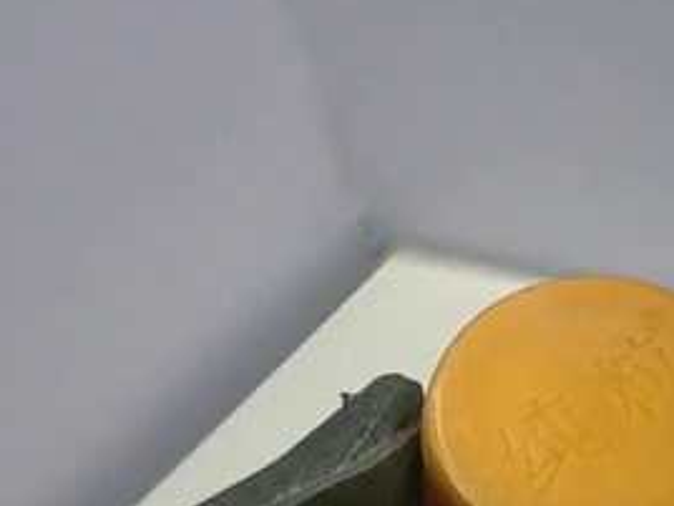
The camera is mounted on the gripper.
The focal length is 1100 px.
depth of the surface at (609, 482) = 4.2 in
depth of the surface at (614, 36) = 31.2 in
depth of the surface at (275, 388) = 39.4 in
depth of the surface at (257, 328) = 42.4 in
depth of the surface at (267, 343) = 42.8 in
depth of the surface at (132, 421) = 39.0 in
